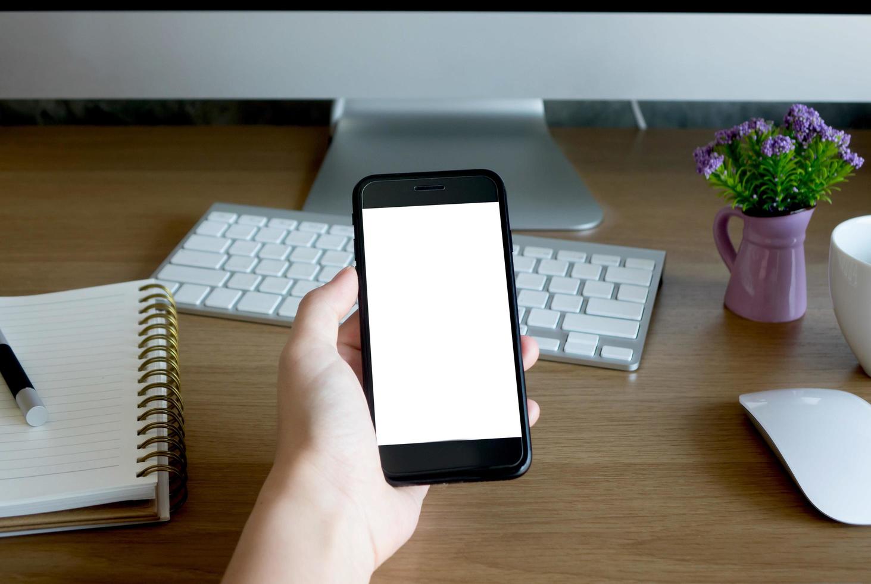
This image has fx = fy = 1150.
Prompt: Please, the length of the keyboard key near x=600, y=325?
Response: 1.6 in.

Prompt: In this image, is the black smartphone narrower than 1 in? Answer yes or no.
Response: No.

Prompt: Next, the distance between the monitor stand near x=455, y=149 and the white keyboard near x=321, y=245.
Response: 6.0 in.

Prompt: Which of the monitor stand and the pink ceramic vase is at the front, depth-wise?
Response: The pink ceramic vase.

Prompt: Looking at the picture, what's the actual width of the pink ceramic vase?
Response: 2.3 in.

Prompt: Length of the white keyboard?
Response: 10.8 in.

Prompt: Compute the depth of the white keyboard in camera coordinates.
Response: 26.8 in.

Prompt: Straight-line distance, the pink ceramic vase near x=765, y=265 to the black smartphone near x=440, y=327?
Response: 7.9 in.

